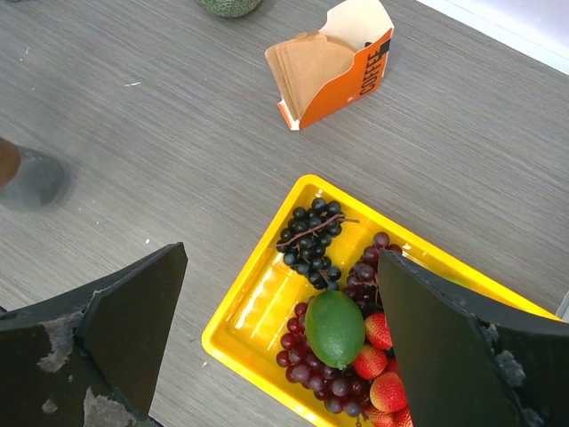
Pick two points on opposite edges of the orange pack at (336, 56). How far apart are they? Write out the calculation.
Actual size: about 15.3 cm
Endpoints: (278, 88), (393, 27)
Apparent size = sqrt((393 - 278)^2 + (88 - 27)^2) = 130 px
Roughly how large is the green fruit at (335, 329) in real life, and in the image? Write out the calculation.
Actual size: about 7.0 cm
Endpoints: (310, 304), (358, 352)
Apparent size = sqrt((358 - 310)^2 + (352 - 304)^2) = 68 px
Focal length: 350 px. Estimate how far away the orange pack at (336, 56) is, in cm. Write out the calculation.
Distance from the camera = focal length * actual size / apparent size = 350 * 15.3 / 130 = 41.2 cm
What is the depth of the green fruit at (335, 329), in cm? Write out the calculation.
Distance from the camera = focal length * actual size / apparent size = 350 * 7.0 / 68 = 36.0 cm
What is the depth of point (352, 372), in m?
0.408
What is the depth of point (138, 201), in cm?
50.0
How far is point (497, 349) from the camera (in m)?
0.066
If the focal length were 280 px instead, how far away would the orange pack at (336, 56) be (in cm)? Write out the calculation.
Distance from the camera = focal length * actual size / apparent size = 280 * 15.3 / 130 = 33.0 cm
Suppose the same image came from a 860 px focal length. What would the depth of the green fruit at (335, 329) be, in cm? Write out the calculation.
Distance from the camera = focal length * actual size / apparent size = 860 * 7.0 / 68 = 88.5 cm
